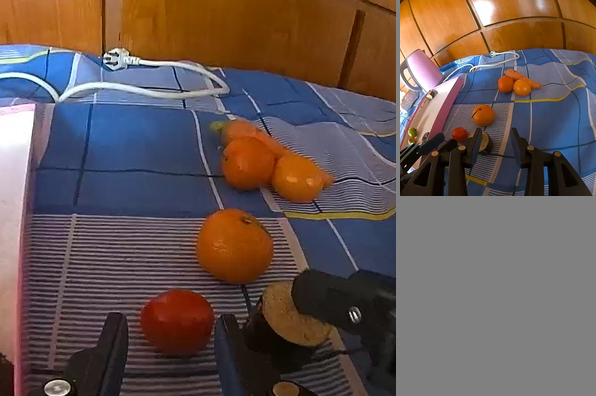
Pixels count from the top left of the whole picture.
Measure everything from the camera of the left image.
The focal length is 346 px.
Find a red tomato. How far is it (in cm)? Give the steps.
Position in the image: (176, 322)
Opposite edges: (170, 355), (183, 289)
Apparent size = sqrt((183 - 170)**2 + (355 - 289)**2) = 67 px
Physical size ~ 2.8 cm
Depth = focal length * physical size / apparent size = 346 * 2.8 / 67 = 14.5 cm
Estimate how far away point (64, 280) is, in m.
0.167
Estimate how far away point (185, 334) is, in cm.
13.2
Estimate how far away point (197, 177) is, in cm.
25.0
